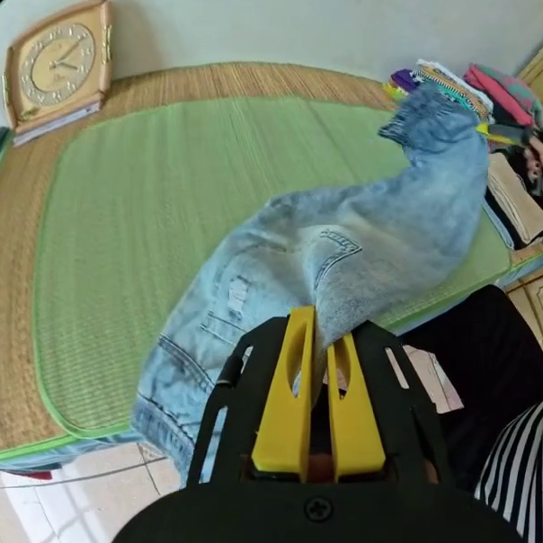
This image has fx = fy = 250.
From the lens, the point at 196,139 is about 560mm away.
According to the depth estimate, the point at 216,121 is 607mm from the camera.
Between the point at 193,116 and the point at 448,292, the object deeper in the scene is the point at 193,116.
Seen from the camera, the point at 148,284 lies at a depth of 382mm.
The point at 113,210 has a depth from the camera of 444mm.
